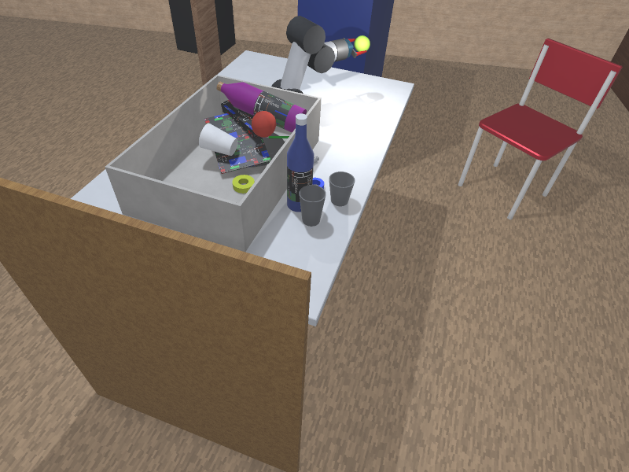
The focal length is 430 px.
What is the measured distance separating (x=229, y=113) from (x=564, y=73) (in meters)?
1.947

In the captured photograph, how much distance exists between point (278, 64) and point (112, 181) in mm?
1128

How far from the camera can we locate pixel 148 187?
3.705 ft

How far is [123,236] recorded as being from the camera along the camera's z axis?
0.840 metres

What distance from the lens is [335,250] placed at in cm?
119.3

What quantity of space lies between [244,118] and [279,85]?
22.6cm

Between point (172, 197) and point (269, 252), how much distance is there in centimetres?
29.3

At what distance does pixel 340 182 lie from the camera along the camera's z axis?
132.9 centimetres

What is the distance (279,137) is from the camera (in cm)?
150.3

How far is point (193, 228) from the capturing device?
1182 millimetres

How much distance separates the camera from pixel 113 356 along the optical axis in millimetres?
1343

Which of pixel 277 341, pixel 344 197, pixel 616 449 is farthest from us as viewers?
pixel 616 449

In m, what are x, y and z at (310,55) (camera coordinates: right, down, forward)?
(-0.013, -0.640, 1.513)

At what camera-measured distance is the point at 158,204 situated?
3.822ft

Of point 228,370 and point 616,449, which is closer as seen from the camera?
point 228,370

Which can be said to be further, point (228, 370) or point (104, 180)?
point (104, 180)

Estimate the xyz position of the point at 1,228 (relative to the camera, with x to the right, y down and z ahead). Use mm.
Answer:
(-734, -18, 1000)
